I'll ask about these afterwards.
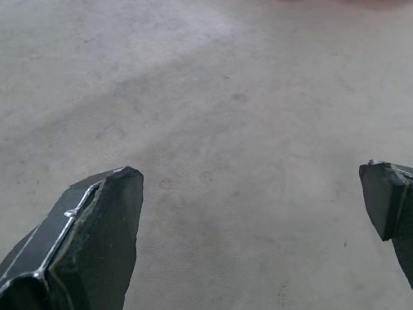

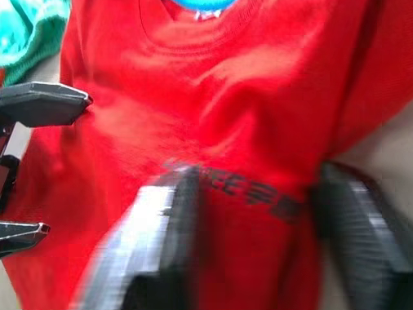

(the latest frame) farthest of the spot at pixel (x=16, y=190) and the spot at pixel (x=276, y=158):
the spot at pixel (x=16, y=190)
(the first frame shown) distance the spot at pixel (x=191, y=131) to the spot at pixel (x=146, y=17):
77 mm
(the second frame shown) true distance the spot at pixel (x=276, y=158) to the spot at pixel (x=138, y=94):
88 mm
